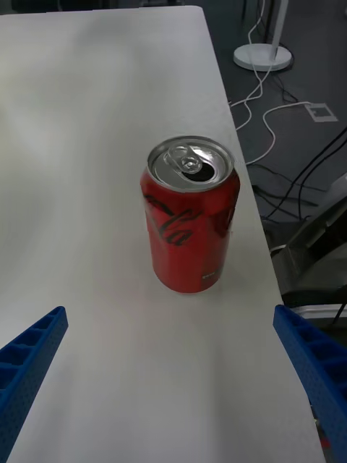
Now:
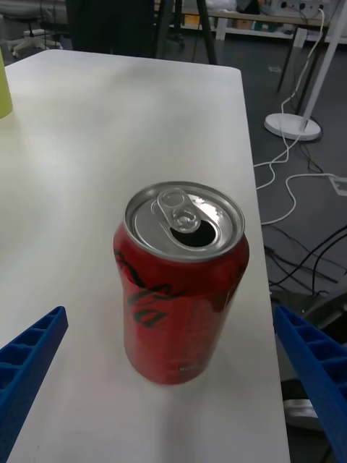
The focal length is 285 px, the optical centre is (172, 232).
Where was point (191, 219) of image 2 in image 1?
[195, 163]
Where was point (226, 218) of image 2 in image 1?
[219, 158]
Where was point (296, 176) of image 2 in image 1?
[273, 109]
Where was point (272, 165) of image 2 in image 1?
[247, 102]
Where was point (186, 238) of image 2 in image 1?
[195, 176]
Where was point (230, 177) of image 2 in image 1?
[211, 124]
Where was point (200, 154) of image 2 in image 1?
[180, 106]
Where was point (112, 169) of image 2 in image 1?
[103, 135]
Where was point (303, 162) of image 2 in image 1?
[277, 94]
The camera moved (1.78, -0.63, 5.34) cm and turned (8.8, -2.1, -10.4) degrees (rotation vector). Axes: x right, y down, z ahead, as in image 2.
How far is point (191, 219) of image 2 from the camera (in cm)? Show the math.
Same point in image 1: (195, 163)
Lens distortion: small
Corrected for the turn = (195, 163) rotated by (-8.8, 2.1, 10.4) degrees = (213, 214)
Disparity in x = 213 − 191 = 22 px
Pixels from centre = 213 − 172 = 41 px
Depth = (focal length × move right − pixels from centre × move ahead) / disparity = (285 × 1.78 − 41 × 5.34) / 22 = (507.3 − 218.94) / 22 = 288.36 / 22 = 13.1 cm
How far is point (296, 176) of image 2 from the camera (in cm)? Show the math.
Same point in image 1: (273, 109)
Lens distortion: small
Corrected for the turn = (273, 109) rotated by (-8.8, 2.1, 10.4) degrees = (296, 177)
Disparity in y = 177 − 176 = 1 px, too small to triangulate
Depth by eye ≈ 189.3 cm
